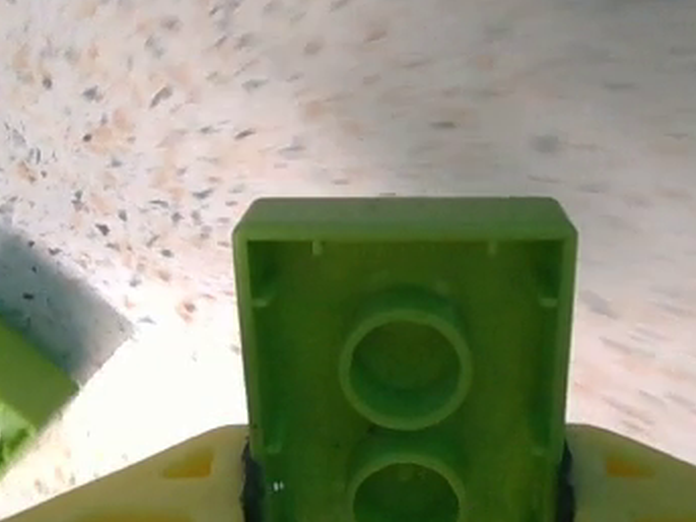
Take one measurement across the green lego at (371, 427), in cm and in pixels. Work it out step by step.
Real size ≈ 3.0 cm
Edges: (250, 427), (563, 427)
Apparent size = 563 - 250 = 313 px
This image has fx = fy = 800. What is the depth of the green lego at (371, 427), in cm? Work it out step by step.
Depth = focal length × real size / apparent size = 800 × 3.0 / 313 = 7.7 cm
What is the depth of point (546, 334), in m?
0.076
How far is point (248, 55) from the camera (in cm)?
15.2
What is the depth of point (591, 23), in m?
0.150
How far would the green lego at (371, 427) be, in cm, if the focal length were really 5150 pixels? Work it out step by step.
Depth = focal length × real size / apparent size = 5150 × 3.0 / 313 = 49.4 cm
